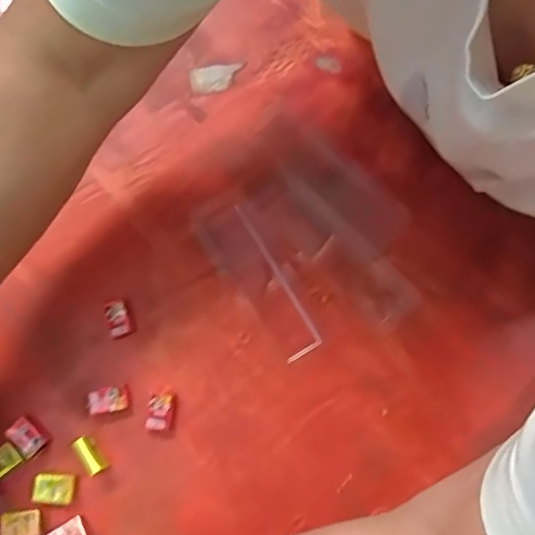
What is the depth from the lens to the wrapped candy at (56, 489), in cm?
32.7
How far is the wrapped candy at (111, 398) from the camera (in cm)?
34.2
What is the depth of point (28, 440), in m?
0.330
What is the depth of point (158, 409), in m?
0.338
